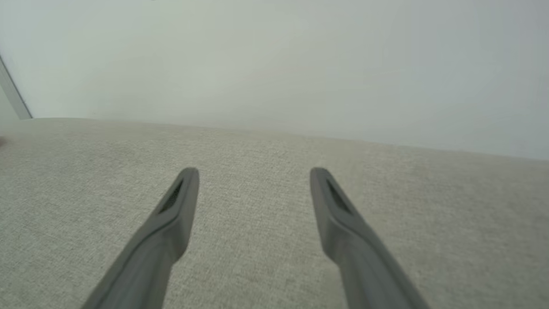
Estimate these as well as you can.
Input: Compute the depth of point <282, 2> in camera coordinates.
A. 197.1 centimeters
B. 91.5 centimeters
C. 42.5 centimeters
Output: C.
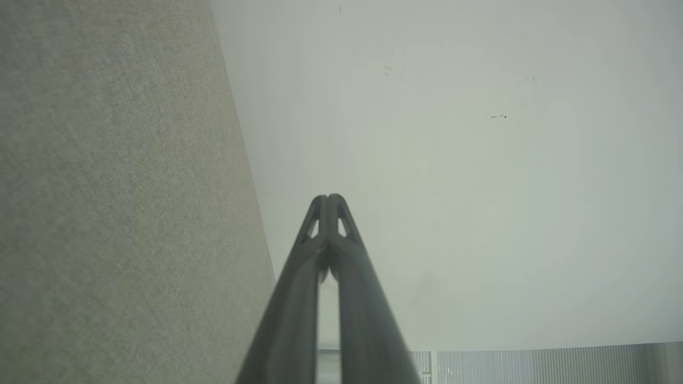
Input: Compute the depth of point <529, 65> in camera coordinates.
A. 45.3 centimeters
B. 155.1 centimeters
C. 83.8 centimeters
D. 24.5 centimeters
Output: A.
